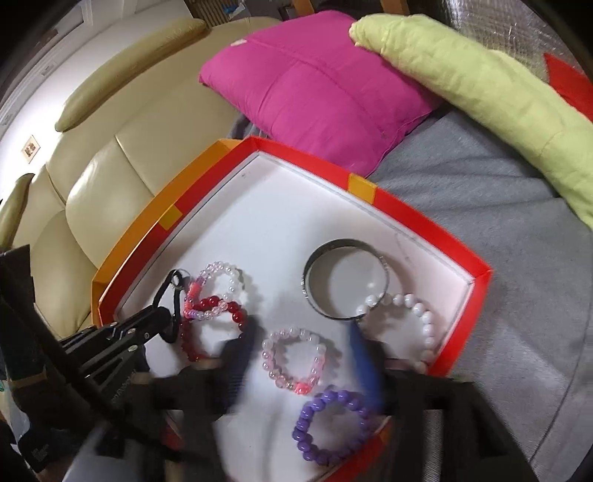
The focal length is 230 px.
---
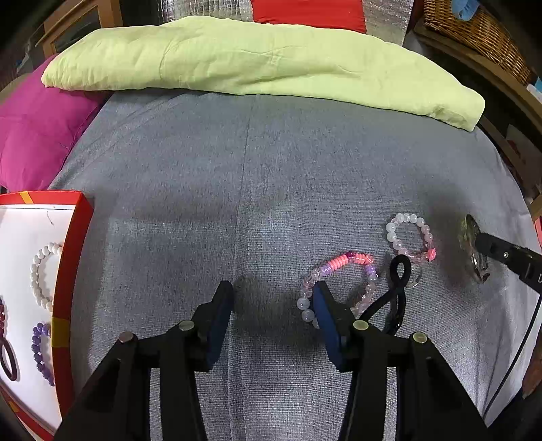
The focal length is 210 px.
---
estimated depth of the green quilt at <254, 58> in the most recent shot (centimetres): 20.2
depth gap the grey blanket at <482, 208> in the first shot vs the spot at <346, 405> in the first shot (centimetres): 4.6
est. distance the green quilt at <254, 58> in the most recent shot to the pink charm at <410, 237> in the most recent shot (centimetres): 27.6
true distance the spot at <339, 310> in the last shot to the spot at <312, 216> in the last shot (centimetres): 8.1
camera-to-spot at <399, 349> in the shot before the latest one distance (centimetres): 13.8
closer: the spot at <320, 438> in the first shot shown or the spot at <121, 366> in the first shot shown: spot at <121, 366> in the first shot shown
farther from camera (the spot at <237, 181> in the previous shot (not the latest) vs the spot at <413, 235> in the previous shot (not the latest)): spot at <237, 181> in the previous shot (not the latest)
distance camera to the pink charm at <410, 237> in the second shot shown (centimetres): 14.2
